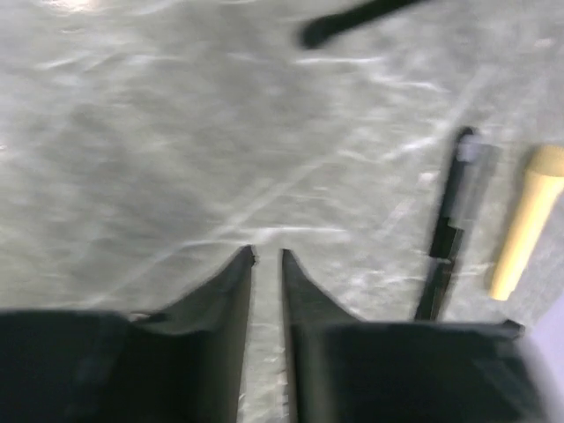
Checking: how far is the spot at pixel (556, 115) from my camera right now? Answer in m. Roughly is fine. 0.44 m
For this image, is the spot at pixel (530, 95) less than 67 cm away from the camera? Yes
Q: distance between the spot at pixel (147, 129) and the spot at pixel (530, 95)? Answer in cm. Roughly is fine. 42 cm
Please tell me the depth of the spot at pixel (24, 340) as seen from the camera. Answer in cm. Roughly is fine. 3 cm
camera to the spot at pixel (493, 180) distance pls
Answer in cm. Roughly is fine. 42 cm
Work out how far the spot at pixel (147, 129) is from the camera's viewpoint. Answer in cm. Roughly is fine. 21 cm
